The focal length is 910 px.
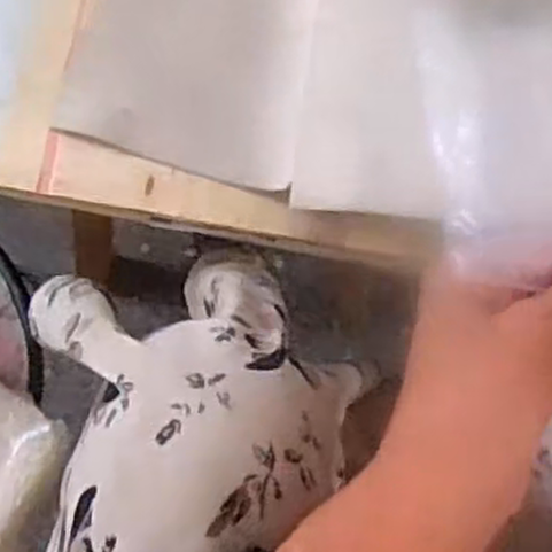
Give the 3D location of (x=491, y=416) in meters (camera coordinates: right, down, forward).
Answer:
(0.070, 0.045, 0.300)

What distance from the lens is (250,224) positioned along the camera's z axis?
0.416m

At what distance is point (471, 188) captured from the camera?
0.330 meters

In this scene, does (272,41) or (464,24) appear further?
(272,41)

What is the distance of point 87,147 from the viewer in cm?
42.4

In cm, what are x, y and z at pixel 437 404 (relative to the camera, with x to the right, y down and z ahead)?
(5.3, 4.2, 30.3)

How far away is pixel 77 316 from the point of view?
39.4cm

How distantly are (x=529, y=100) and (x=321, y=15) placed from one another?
0.104m

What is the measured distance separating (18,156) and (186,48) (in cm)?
9.4

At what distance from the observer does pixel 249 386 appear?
0.341 meters

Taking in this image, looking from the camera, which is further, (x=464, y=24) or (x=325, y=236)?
(x=325, y=236)

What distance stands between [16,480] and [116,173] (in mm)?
173

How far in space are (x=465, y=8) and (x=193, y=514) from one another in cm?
22.2

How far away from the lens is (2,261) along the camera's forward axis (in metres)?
0.564

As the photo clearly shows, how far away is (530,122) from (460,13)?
0.058 meters

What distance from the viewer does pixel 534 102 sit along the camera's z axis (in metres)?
0.343

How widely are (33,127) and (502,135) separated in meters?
0.213

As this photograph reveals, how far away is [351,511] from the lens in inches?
11.83

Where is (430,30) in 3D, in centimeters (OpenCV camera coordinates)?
(6.2, -9.9, 36.7)

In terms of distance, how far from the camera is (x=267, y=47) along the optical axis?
1.367 ft
